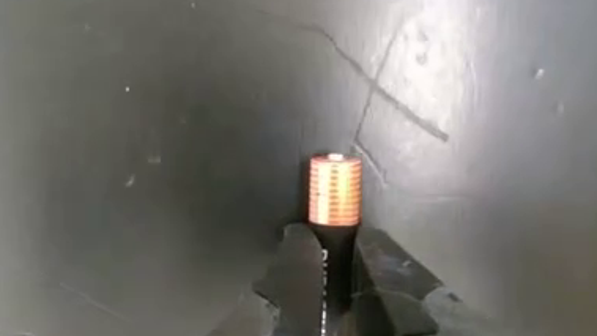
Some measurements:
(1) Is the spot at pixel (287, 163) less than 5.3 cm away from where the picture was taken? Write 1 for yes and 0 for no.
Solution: 0
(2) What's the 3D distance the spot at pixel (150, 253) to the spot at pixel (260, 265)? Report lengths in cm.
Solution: 2.3 cm
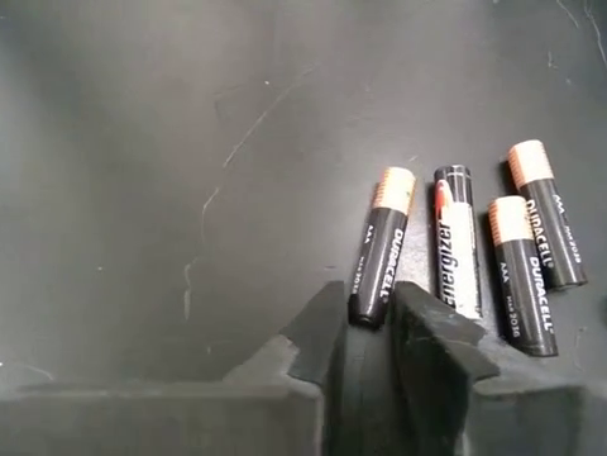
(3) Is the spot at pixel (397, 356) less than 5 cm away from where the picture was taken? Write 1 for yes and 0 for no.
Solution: 0
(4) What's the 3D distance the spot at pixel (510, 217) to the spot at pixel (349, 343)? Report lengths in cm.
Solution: 5.3 cm
